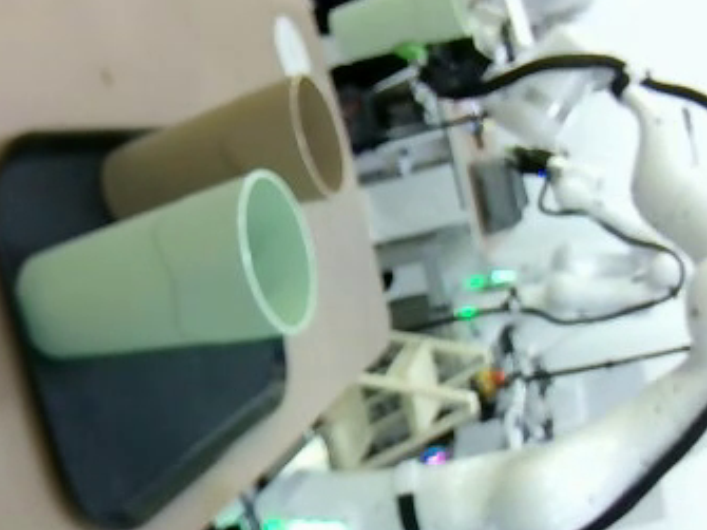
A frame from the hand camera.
Q1. What is the depth value of the spot at (34,440) in inches?
A1. ~16.2 inches

Q2. Would the spot at (203,360) be more than 45 inches from the camera in this shot?
A2. no

Q3. Can you tell how far the spot at (412,406) is from the camera in inches?
A3. ~80.4 inches

